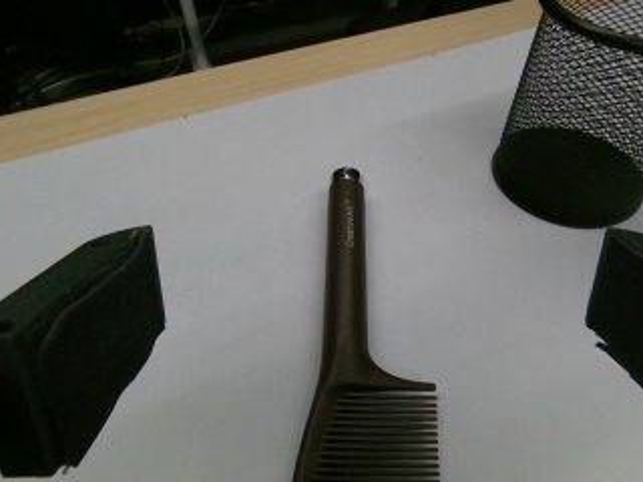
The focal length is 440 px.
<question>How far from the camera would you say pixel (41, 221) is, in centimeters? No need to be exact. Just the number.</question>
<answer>24</answer>
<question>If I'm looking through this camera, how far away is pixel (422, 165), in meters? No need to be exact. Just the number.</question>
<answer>0.26</answer>
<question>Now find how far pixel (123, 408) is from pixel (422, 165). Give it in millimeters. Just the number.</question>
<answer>196</answer>
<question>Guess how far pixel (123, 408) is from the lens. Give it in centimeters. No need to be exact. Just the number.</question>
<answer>17</answer>
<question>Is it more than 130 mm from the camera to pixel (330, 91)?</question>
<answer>Yes.</answer>
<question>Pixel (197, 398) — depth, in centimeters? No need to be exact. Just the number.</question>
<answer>17</answer>
